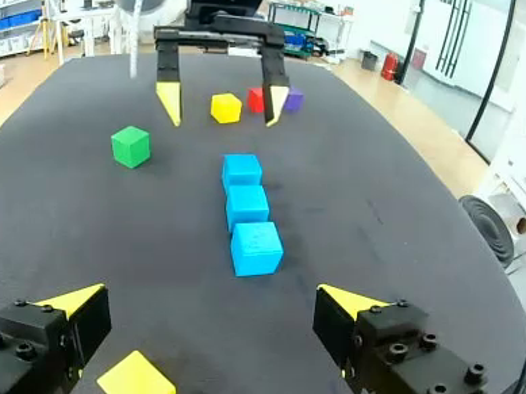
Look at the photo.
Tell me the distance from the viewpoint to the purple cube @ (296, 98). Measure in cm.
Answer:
43.4 cm
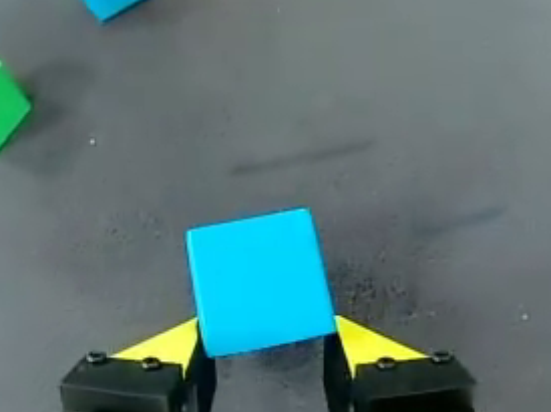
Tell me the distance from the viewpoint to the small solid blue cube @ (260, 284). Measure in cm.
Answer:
10.1 cm
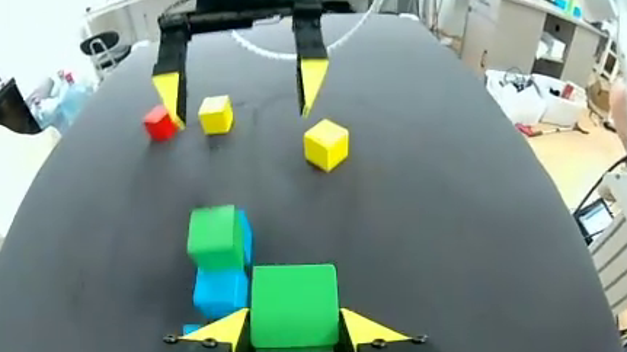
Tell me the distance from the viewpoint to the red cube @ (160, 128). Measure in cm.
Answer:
34.0 cm
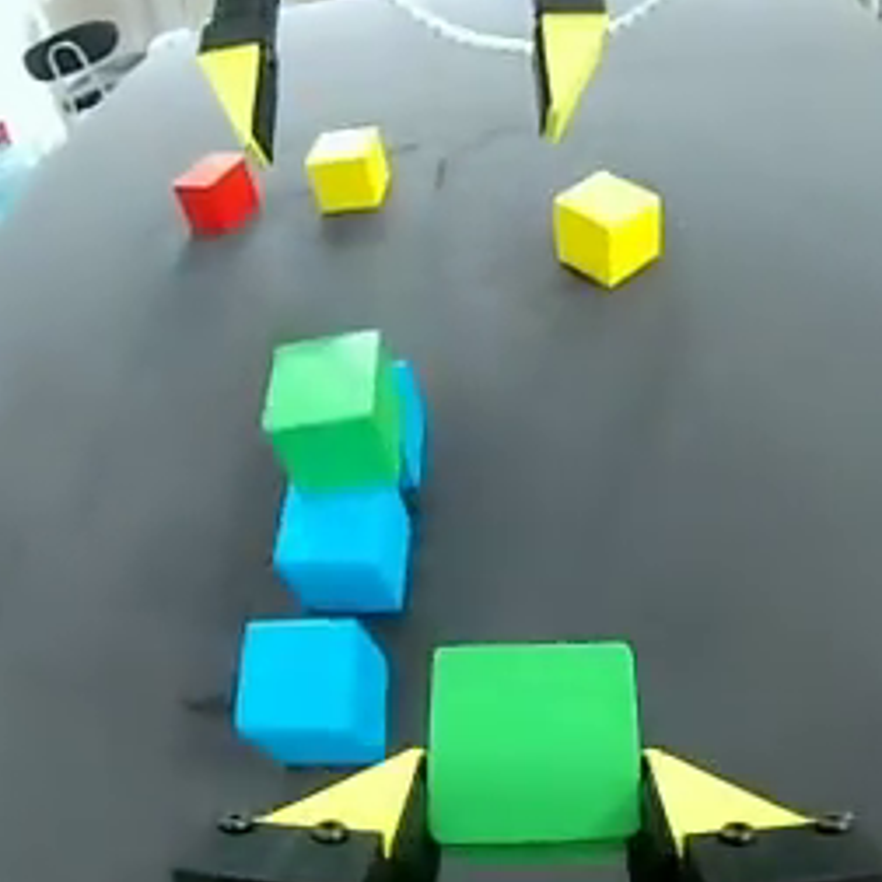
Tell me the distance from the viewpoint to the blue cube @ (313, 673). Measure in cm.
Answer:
17.3 cm
